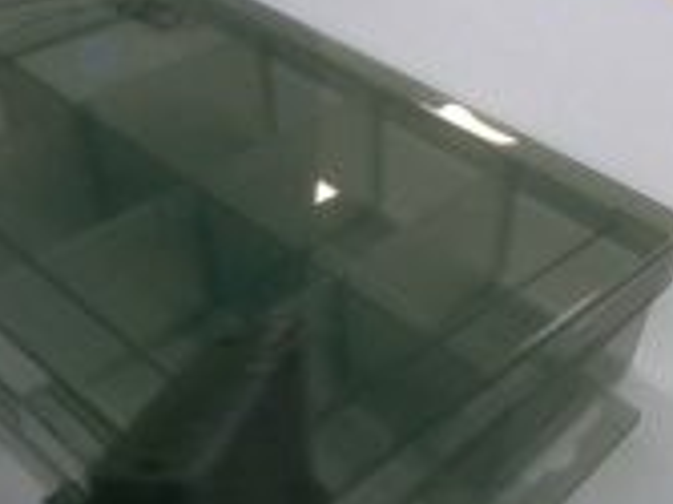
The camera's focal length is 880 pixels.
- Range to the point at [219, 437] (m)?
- Approx. 0.077 m
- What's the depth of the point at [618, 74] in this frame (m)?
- Approx. 0.340 m
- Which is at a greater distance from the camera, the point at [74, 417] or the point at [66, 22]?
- The point at [66, 22]
